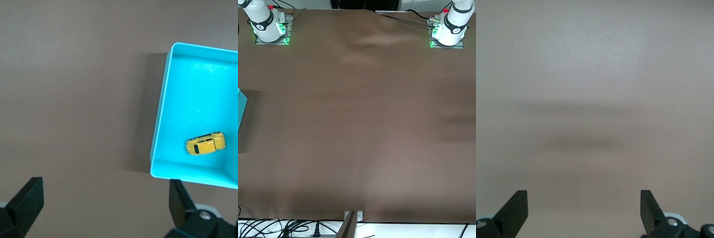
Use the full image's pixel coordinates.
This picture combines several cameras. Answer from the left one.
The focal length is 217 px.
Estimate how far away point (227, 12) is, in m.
0.570
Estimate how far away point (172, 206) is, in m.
0.138
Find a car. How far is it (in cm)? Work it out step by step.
Pixel: (204, 144)
Edge pixels: (186, 150), (224, 139)
Size in pixels = sqrt((224 - 186)**2 + (150 - 139)**2) = 40 px
Real size ~ 10.4 cm
Depth = focal length * real size / size in pixels = 217 * 10.4 / 40 = 56.4 cm
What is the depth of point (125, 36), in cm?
58.2
